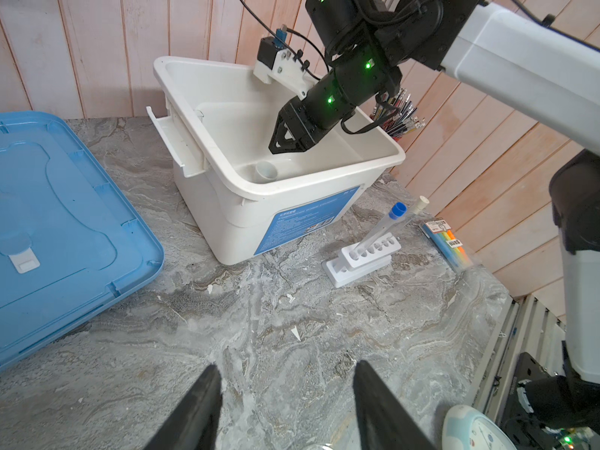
- Is the closest approach of the TCP's axis to the white bin at (234, 222) within 4 cm? Write 1 for yes and 0 for no.
- 0
- Can you tell me the distance from the gripper's fingers to the blue-capped tube at (382, 228)? Tell me briefly.
- 29.1 cm.
- Tell me which way, left or right, the TCP should go for the white rack at (360, 259). Tell me briefly.
- right
- Is the blue lid at (32, 233) positioned to the left or right of the gripper in this frame? Tell me briefly.
- Left for the blue lid at (32, 233).
- From the tips of the fingers, how far forward along the approach axis is the white bin at (234, 222)? Tell me briefly.
- Close to 19.9 cm.
- Guess how far the blue lid at (32, 233) is from the lens. Tell me briefly.
- Looks like 29.9 cm.
